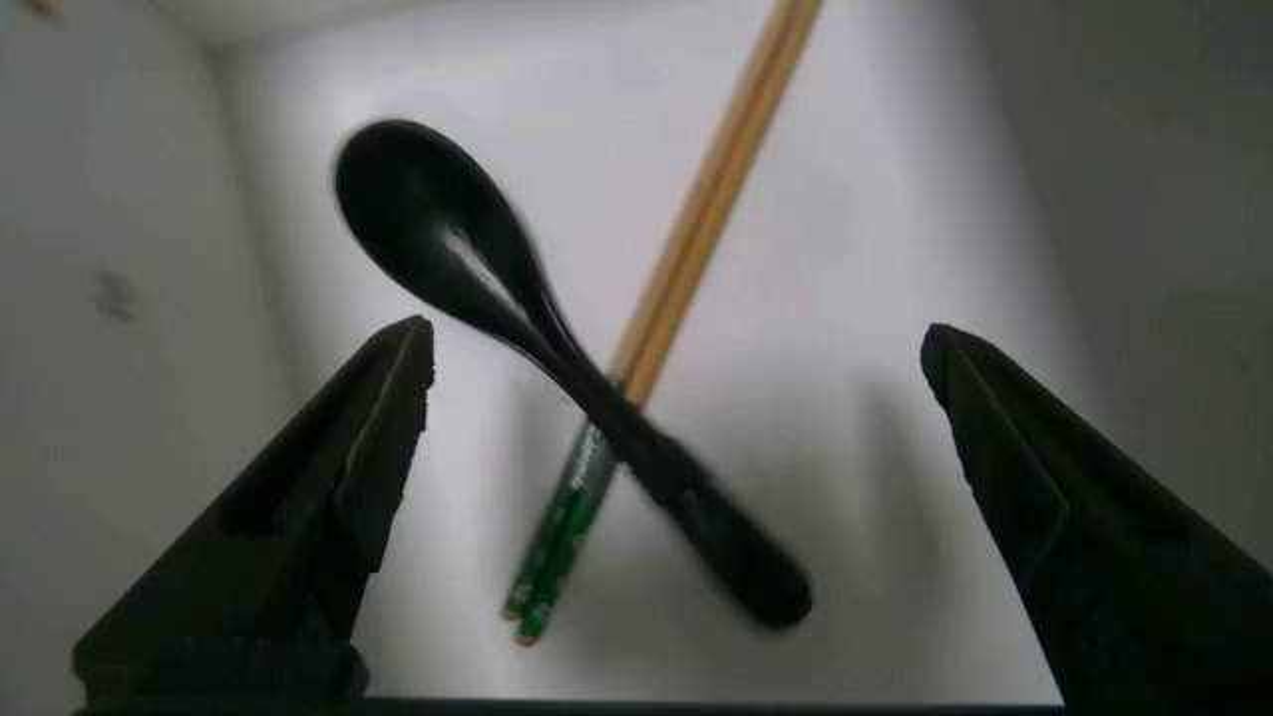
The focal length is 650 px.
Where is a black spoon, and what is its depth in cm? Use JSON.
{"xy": [557, 368], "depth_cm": 18.3}
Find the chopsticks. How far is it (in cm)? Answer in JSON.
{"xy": [728, 189], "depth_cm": 19.6}
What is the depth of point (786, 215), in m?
0.199
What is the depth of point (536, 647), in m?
0.187
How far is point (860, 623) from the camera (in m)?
0.185
